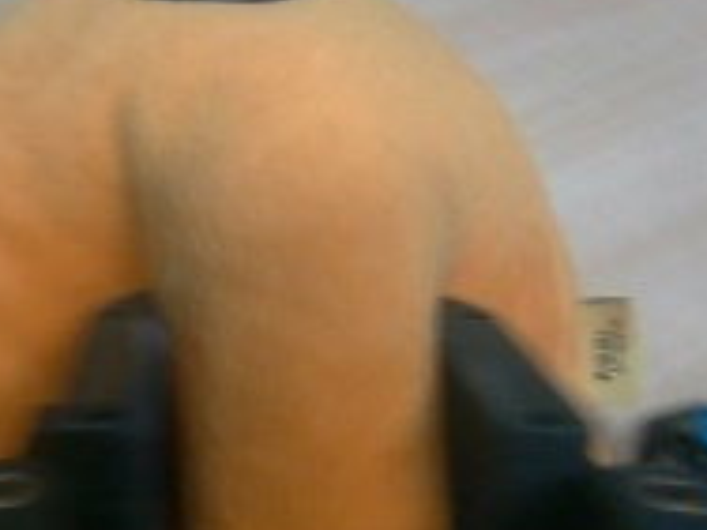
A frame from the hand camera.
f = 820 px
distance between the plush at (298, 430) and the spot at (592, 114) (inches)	7.3
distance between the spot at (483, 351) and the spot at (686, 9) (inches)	8.7
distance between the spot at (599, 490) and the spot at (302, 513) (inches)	1.2
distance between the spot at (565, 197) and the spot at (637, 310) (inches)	1.4
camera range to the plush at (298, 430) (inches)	3.5
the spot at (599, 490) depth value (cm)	7.5
